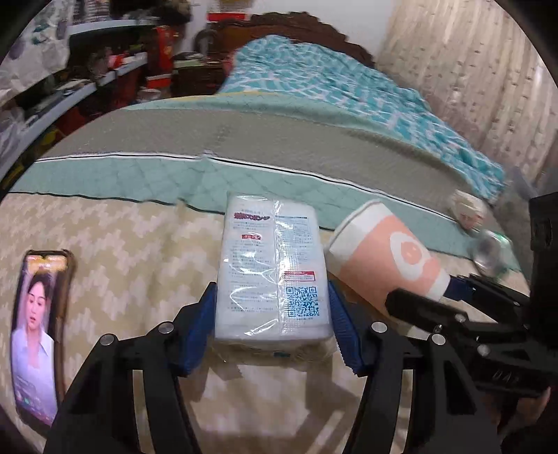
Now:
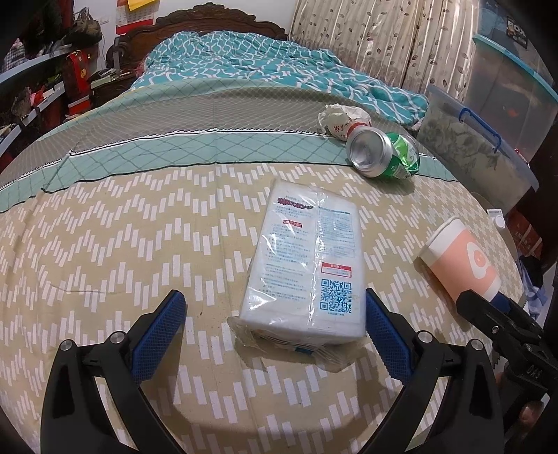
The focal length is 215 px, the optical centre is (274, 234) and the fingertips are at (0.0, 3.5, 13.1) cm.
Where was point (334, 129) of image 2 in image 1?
[460, 217]
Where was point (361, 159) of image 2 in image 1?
[485, 261]
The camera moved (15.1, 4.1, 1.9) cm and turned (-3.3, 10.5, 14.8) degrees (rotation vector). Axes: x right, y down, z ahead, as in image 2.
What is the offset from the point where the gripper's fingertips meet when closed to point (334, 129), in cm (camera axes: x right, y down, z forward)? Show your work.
Same point in image 1: (460, 217)
Lens distortion: too large to triangulate
Estimated depth ≈ 28.8 cm
Right of the camera ≈ 9.1 cm
Down from the camera ≈ -15.9 cm
From the fingertips = (right, down, depth) - fingertips = (9.1, -15.9, 28.8) - (0.0, 3.5, 13.1) = (9.1, -19.4, 15.7) cm
Between the fingers? no
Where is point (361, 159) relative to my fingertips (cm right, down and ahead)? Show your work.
Same point in image 1: (485, 261)
Lens distortion: too large to triangulate
Estimated depth ≈ 22.8 cm
Right of the camera ≈ 10.4 cm
Down from the camera ≈ -9.0 cm
From the fingertips = (right, down, depth) - fingertips = (10.4, -9.0, 22.8) - (0.0, 3.5, 13.1) = (10.4, -12.5, 9.7) cm
Between the fingers? no
